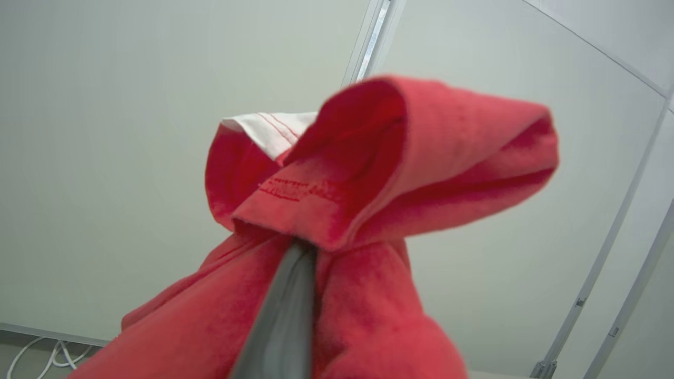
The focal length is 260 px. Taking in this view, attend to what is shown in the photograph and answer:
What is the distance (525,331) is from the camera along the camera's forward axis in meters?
0.875

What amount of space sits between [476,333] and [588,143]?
2.287 feet

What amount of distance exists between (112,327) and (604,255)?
1412 millimetres

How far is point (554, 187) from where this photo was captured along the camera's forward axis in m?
0.757

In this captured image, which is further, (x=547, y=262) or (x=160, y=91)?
(x=547, y=262)

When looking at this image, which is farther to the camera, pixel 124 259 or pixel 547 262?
pixel 547 262

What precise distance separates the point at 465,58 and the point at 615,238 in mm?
740

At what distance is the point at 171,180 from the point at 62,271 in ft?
1.082

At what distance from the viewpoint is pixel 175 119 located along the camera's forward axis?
54.5 centimetres

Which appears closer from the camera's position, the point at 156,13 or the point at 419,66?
the point at 156,13

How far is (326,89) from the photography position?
0.599 metres

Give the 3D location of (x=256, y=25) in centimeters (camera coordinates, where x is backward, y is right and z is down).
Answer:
(-53.7, -16.5, -34.3)

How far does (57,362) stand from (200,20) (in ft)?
2.854

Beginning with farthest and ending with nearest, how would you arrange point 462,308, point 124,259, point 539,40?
point 462,308
point 539,40
point 124,259

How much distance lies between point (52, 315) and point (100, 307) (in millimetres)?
111

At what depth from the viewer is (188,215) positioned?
1.955 feet

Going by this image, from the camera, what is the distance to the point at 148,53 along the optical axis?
0.506m

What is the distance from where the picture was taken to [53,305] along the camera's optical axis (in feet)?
1.857

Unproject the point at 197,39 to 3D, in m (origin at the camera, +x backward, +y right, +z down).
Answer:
(-0.520, -0.280, -0.305)

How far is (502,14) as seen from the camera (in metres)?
0.621

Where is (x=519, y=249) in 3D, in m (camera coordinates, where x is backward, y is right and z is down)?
(-0.785, 0.577, 0.192)

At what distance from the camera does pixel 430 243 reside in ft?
2.356

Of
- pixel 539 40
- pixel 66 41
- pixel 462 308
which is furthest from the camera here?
pixel 462 308
